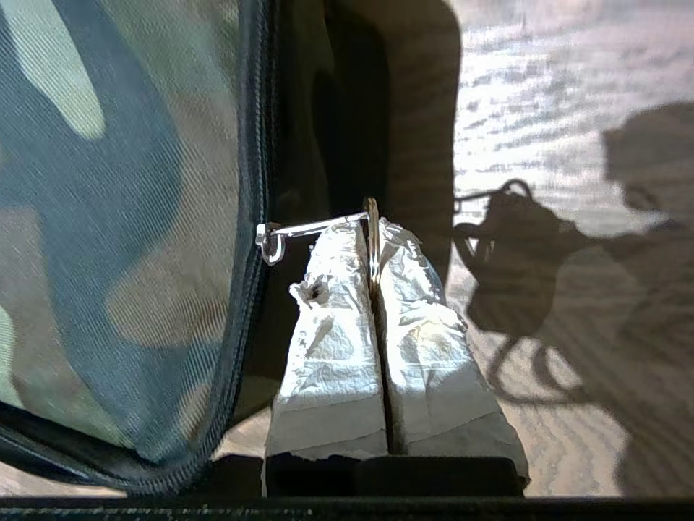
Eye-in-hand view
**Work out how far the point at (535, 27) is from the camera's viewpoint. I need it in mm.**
227

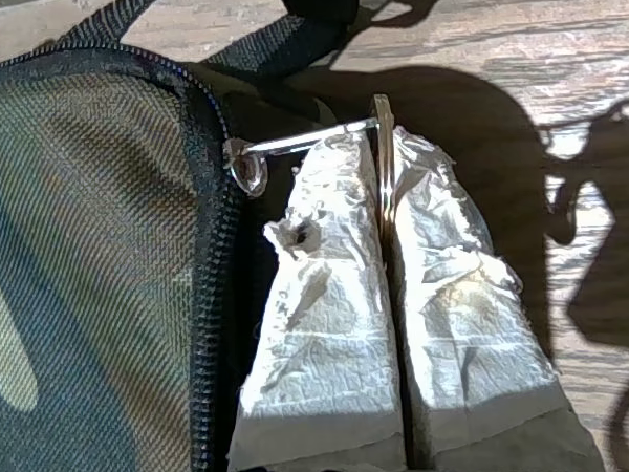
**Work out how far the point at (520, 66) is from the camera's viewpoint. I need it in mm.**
245

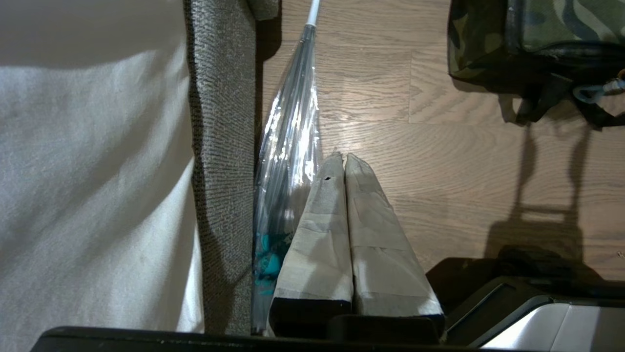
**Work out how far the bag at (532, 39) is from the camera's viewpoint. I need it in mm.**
377

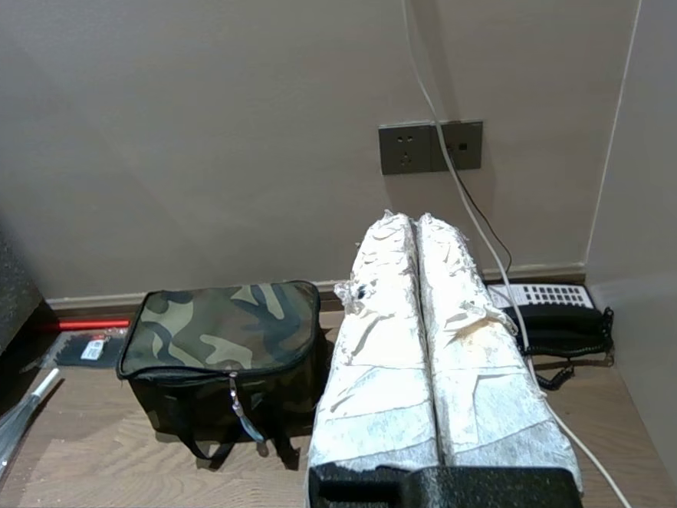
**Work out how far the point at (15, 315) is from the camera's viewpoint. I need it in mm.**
987

